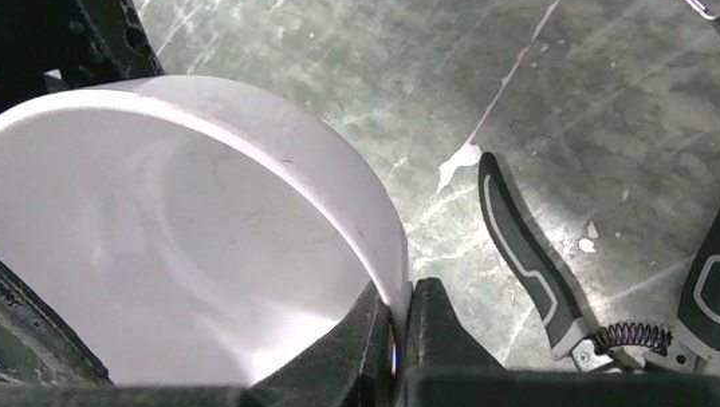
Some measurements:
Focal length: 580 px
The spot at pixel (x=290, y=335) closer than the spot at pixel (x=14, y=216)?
no

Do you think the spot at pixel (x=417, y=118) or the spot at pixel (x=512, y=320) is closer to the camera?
the spot at pixel (x=512, y=320)

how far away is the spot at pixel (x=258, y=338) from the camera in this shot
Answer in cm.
18.5 cm

